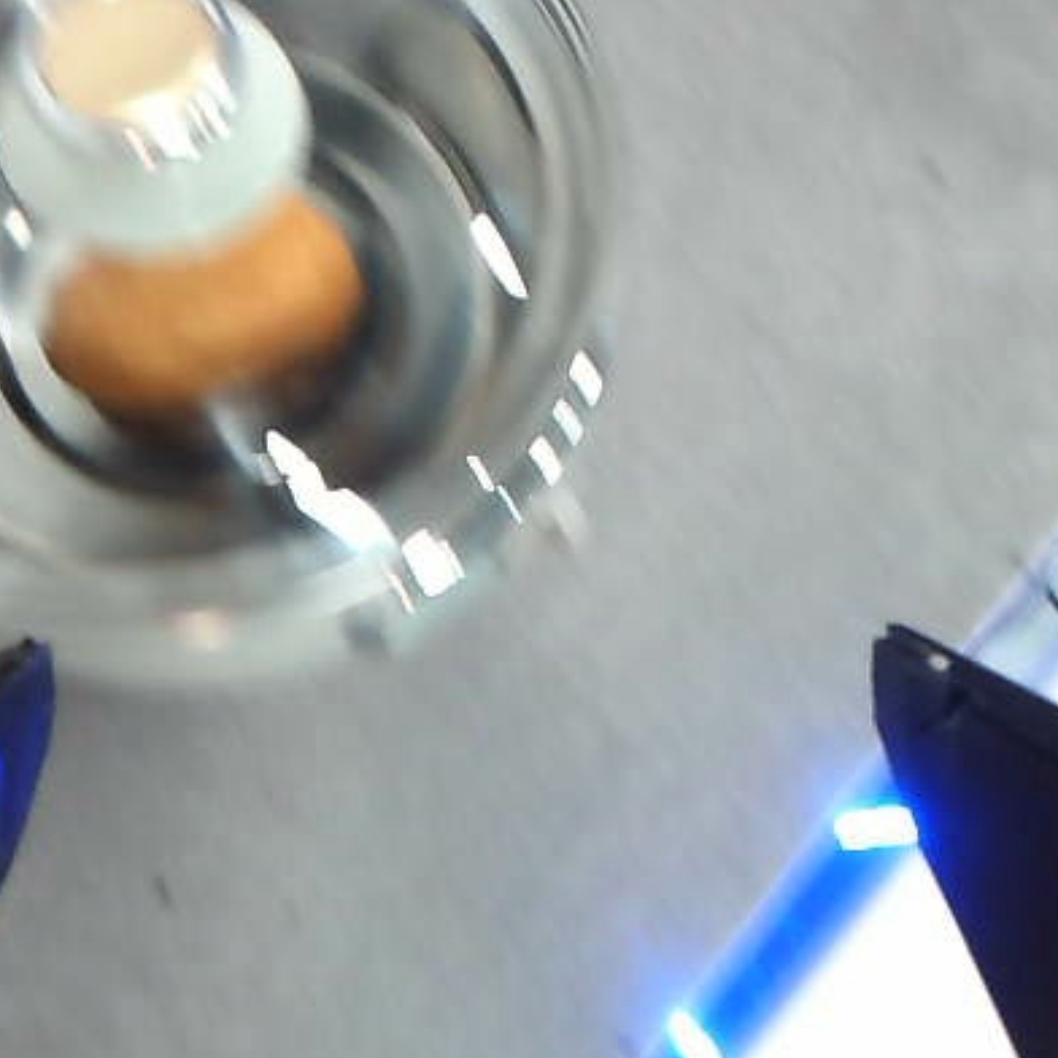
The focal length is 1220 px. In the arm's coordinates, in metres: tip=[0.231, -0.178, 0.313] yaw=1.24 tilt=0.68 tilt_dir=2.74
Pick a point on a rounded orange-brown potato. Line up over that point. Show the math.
Rounded orange-brown potato: at (206, 303)
Spot straight below the gripper: (422, 803)
Error right in the image ≈ -0.063 m
Error up in the image ≈ 0.135 m
Image right, in the arm's axes = (cos(yaw), sin(yaw)) = (cos(1.24), sin(1.24)) = (0.325, 0.946)
Image up, in the arm's axes = (-sin(yaw), cos(yaw)) = (-0.946, 0.325)
Move = error right × image right + error up × image up = -0.063 × (0.325, 0.946) + 0.135 × (-0.946, 0.325) = (-0.148, -0.016) m
Target = tip + move = (0.231, -0.178) + (-0.148, -0.016) = (0.083, -0.194) m
Distance to move = √((-0.148)² + (-0.016)²) = 0.149 m
Already lined up (within 0.02 m)? 0.149 ≥ 0.02, so no
